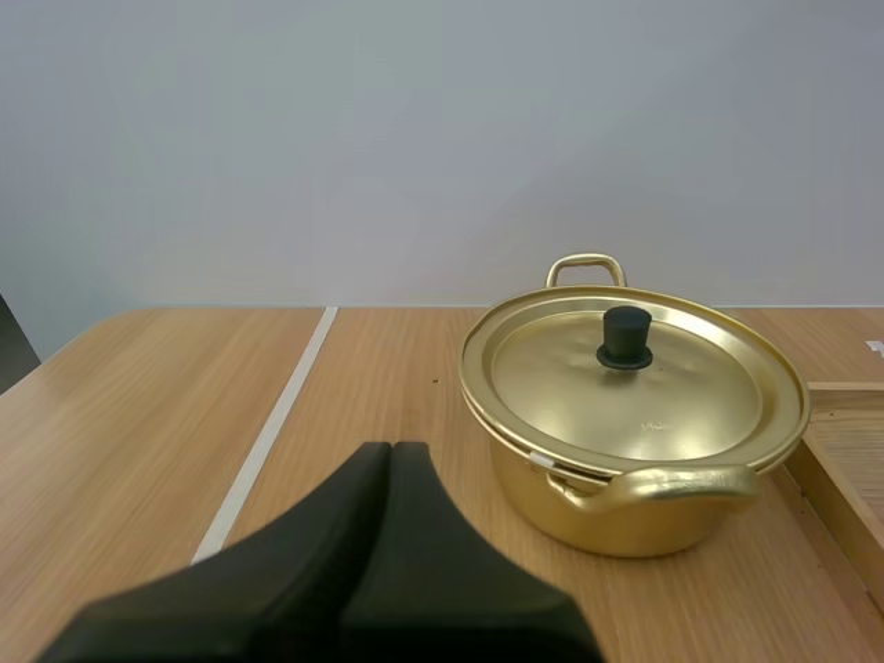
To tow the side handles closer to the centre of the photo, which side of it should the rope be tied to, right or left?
left
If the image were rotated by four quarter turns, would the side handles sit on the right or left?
right
